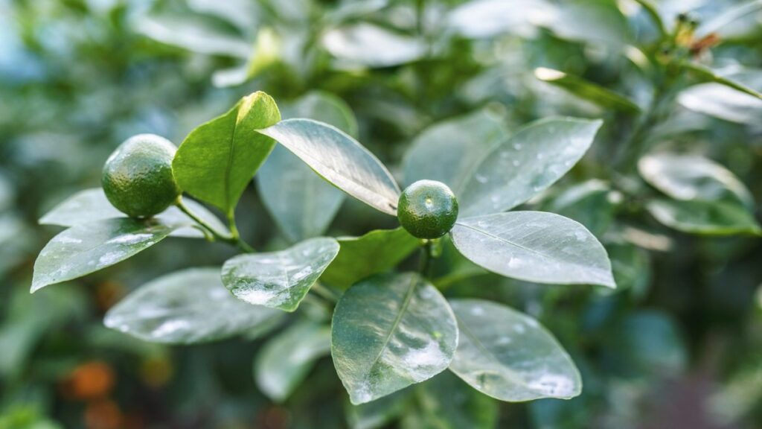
Please tell me the depth of the point at (x=525, y=341) as seen from the camera. 30.2 cm
Estimate how far from the lens the fruit stem attachment @ (x=211, y=229) is. 29.5 cm
is the point at (x=374, y=341) closer than 30 cm to the camera
Yes or no? Yes
Would the green leaf @ (x=103, y=209) be farther from the viewpoint than the point at (x=694, y=171)? Yes or no? No
What is the true 3D distance from the small unripe lime @ (x=141, y=176) to the green leaf @ (x=103, y=209)? 3.5 cm
